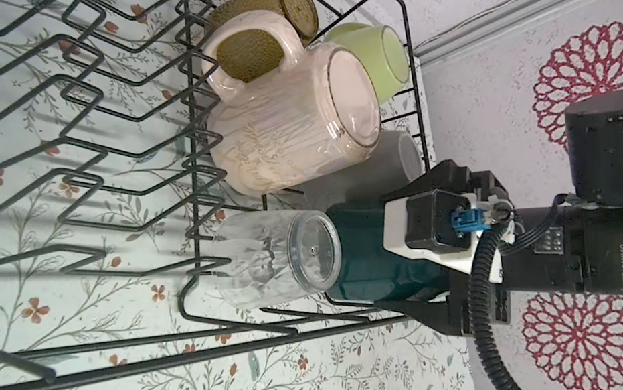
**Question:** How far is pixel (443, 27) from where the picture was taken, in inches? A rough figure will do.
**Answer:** About 35 in from the camera.

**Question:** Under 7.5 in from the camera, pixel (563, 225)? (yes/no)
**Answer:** no

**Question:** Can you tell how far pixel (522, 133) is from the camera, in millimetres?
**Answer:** 817 mm, roughly.

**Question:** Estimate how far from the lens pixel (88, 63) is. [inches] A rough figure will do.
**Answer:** 13 in or so.

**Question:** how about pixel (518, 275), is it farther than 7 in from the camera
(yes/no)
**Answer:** yes

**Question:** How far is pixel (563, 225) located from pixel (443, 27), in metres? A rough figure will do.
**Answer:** ~0.67 m

